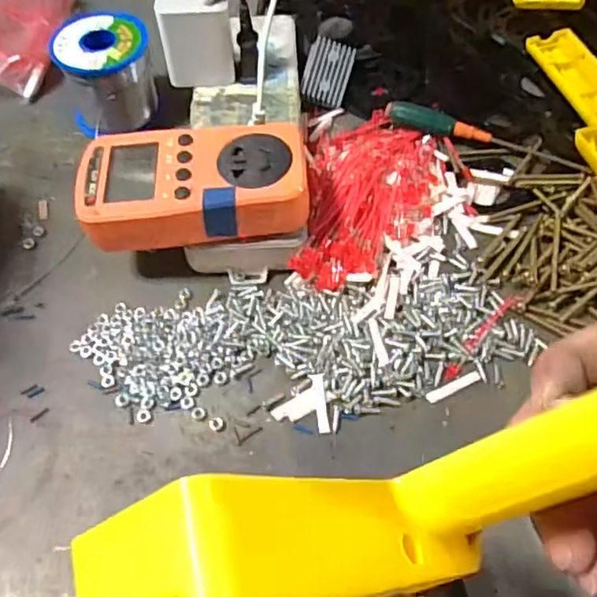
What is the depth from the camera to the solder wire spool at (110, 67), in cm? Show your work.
Edges: (103, 10), (103, 134)
Actual size parallel to the image plane: about 9.1 cm
Apparent size = 134 - 10 = 124 px
Focal length: about 600 px
Depth = focal length * actual size / apparent size = 600 * 9.1 / 124 = 44.0 cm
